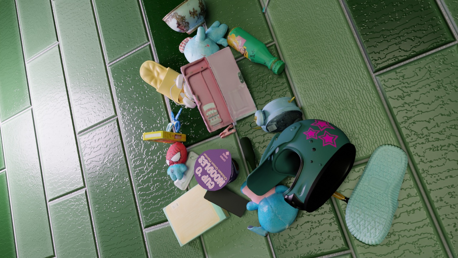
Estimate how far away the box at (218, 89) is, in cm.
106.1
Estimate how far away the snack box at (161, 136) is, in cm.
109.8
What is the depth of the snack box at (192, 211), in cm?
108.3
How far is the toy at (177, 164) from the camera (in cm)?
111.5
